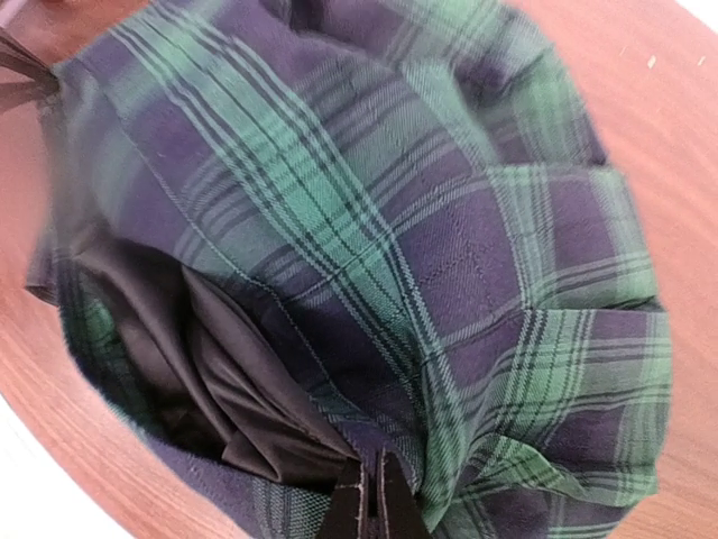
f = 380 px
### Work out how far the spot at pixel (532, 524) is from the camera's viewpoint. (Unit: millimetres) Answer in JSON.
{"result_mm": 158}

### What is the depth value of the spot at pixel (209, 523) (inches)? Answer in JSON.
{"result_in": 7.6}

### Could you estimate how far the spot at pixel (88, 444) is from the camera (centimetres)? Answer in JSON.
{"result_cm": 20.4}

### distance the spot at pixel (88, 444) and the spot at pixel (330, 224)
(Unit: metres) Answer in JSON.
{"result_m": 0.238}

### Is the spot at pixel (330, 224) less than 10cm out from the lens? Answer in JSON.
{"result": false}

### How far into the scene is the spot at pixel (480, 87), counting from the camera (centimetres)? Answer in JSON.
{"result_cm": 21.7}

